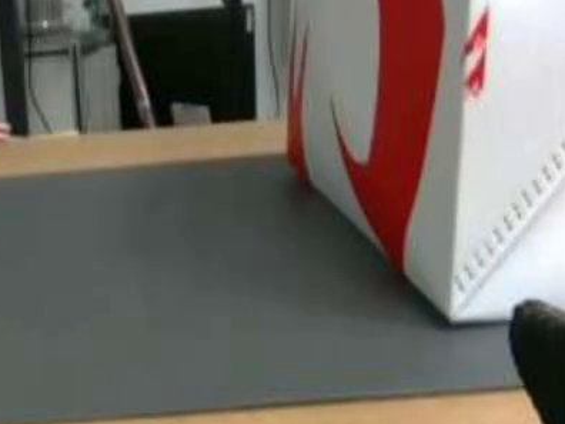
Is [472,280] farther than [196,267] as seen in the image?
No

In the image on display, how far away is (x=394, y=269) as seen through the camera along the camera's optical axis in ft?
1.158

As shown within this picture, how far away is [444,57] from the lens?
0.284 m

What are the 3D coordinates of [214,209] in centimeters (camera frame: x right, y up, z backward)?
(-4.8, 0.1, -47.0)

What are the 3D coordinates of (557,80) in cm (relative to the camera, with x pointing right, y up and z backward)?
(9.9, 3.6, -28.0)

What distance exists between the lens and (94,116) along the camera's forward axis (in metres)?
2.177

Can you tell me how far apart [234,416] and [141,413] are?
3.2cm

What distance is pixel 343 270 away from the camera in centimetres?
35.2

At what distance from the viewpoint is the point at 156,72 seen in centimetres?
285.4

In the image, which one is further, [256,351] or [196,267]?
[196,267]

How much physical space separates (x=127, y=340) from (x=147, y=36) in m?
2.668

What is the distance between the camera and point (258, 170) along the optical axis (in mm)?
574

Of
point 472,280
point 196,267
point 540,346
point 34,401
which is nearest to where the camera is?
point 540,346

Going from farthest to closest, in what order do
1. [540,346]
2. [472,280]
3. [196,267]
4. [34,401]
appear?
[196,267]
[472,280]
[34,401]
[540,346]

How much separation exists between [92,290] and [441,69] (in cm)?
17.9

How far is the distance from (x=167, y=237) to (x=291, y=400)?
0.626 ft

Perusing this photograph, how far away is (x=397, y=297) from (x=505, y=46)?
9.2cm

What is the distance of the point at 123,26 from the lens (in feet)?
8.625

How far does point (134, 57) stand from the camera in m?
2.656

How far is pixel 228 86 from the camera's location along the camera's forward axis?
2.737m

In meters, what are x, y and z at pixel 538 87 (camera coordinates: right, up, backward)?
(0.093, 0.034, -0.280)

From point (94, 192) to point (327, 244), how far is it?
223mm
